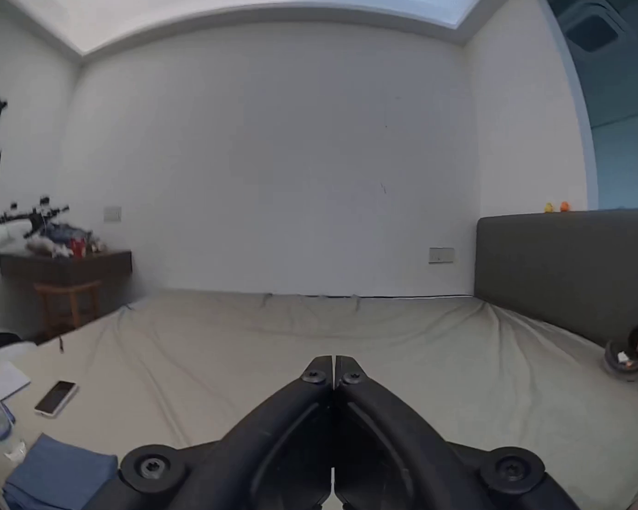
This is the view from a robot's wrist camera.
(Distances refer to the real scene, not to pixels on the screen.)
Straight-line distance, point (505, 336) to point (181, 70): 2.4 metres.
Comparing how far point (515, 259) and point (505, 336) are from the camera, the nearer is point (505, 336).
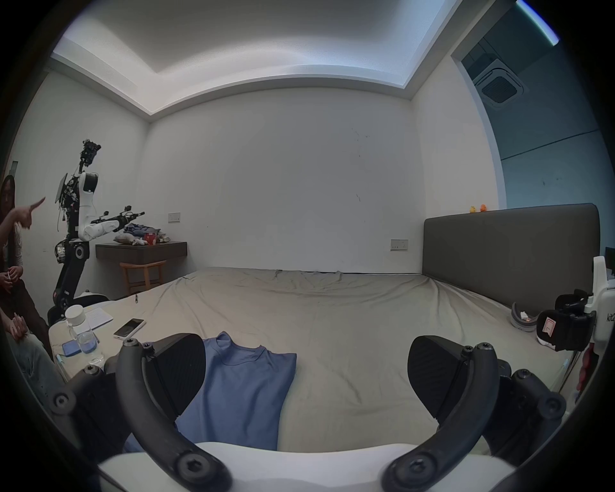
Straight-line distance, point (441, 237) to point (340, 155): 1.1 metres.
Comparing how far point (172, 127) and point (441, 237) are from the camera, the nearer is point (441, 237).
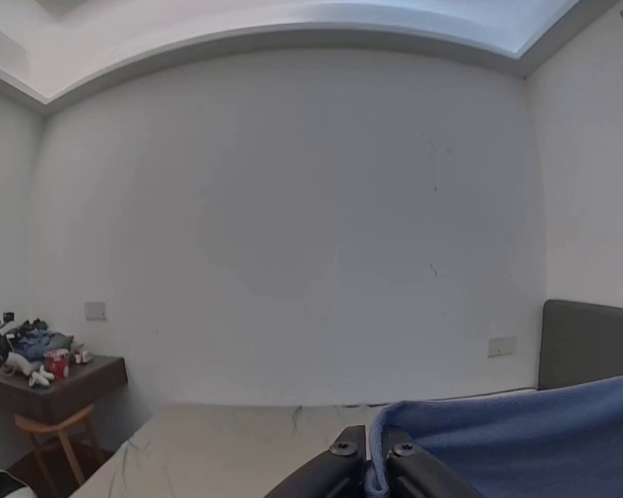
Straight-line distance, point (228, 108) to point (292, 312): 1.1 metres.
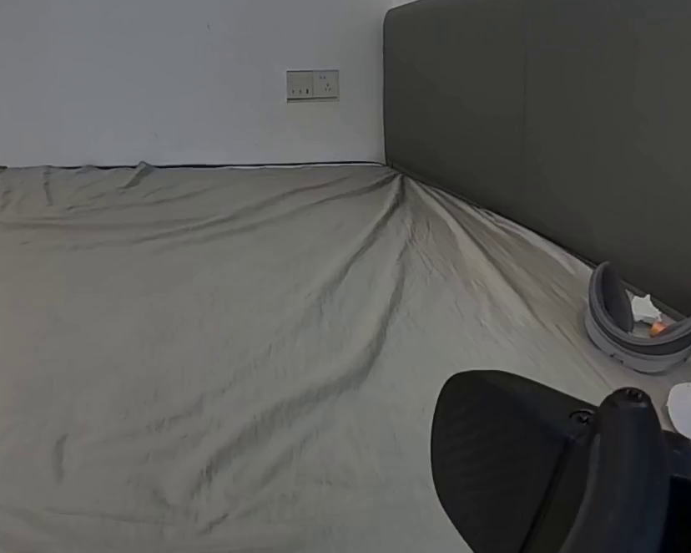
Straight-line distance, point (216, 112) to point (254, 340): 1.0 metres.
